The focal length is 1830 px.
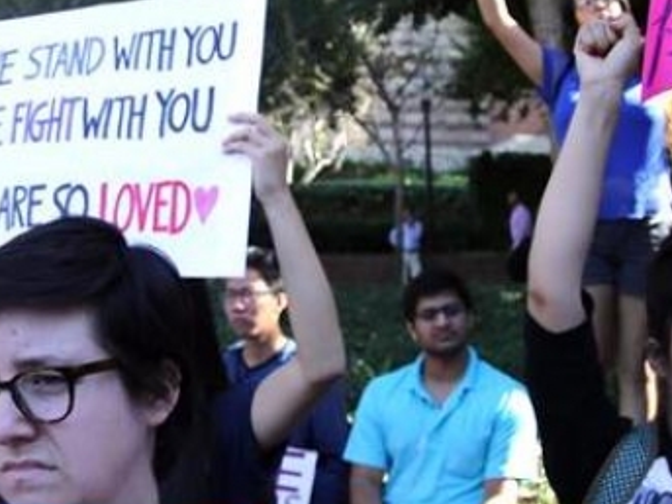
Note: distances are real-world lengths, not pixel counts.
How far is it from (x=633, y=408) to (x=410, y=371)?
0.74 m

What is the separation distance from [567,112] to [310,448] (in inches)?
56.0

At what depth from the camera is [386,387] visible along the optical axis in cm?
589

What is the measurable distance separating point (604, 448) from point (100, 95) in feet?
6.01

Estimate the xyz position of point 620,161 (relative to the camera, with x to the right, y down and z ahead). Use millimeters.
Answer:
(930, -296, 6070)

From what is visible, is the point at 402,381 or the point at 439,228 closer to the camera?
the point at 402,381

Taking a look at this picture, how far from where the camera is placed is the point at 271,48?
20.6m

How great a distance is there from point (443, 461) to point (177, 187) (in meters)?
1.89

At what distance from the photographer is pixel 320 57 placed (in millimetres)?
24903

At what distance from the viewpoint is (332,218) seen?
34.7 m

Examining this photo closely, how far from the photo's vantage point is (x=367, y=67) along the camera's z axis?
110 ft

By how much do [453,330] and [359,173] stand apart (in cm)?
4242

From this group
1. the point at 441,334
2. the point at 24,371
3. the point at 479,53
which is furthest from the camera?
the point at 479,53

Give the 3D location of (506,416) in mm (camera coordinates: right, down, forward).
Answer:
(523, 506, 5680)

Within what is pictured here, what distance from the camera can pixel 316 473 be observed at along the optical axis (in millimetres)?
5695

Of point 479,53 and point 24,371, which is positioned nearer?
point 24,371

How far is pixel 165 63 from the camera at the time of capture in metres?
4.35

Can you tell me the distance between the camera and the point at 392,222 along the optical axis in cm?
3436

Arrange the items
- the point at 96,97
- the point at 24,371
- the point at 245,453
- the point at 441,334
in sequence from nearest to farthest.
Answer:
the point at 24,371
the point at 245,453
the point at 96,97
the point at 441,334

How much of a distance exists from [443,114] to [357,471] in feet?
152

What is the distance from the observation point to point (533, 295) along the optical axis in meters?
3.18

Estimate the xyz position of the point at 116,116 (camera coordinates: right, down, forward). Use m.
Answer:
(-0.54, -0.33, 4.49)
